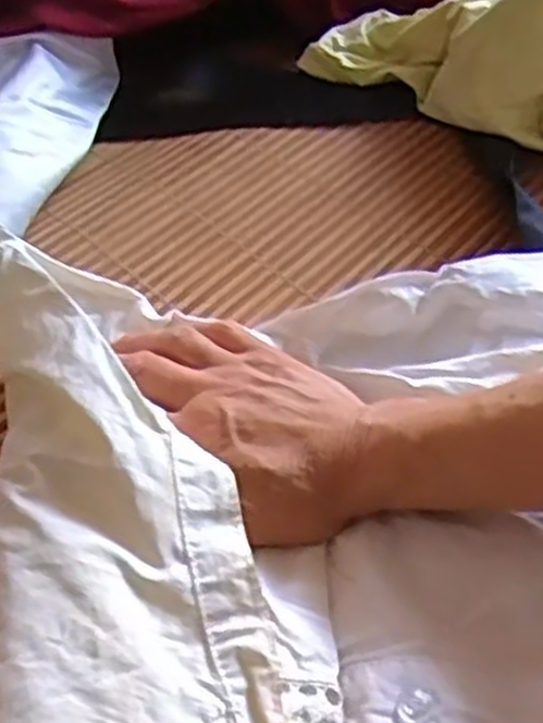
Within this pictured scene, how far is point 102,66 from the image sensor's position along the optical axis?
21.76 inches

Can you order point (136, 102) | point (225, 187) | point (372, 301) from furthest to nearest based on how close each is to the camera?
point (136, 102)
point (225, 187)
point (372, 301)

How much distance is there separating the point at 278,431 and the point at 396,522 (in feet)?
0.200

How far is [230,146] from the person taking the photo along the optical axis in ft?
1.701

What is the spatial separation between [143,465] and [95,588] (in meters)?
0.048

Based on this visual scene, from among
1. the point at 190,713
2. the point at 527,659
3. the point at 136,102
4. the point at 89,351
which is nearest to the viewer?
the point at 190,713

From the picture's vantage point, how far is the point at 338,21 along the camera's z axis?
0.581 m

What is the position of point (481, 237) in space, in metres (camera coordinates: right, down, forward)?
(0.111, -0.066, 0.459)

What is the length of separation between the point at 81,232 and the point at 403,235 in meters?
0.176

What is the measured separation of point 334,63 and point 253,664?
39.0cm

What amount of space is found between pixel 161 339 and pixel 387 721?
190 millimetres

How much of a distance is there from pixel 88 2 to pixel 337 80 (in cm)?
15.9

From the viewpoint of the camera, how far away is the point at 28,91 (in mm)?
500

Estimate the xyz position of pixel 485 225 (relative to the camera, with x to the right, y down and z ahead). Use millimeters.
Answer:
(114, -72, 463)

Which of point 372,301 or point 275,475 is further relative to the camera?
point 372,301

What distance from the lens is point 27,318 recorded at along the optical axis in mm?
359

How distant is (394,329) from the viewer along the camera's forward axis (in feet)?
1.363

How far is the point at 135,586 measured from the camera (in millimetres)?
304

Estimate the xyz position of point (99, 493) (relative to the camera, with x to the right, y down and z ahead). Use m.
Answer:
(-0.063, 0.048, 0.319)

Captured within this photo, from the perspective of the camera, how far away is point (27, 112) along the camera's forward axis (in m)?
0.490

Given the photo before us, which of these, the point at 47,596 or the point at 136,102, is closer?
the point at 47,596

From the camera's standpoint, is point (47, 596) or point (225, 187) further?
point (225, 187)

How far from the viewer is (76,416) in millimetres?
331
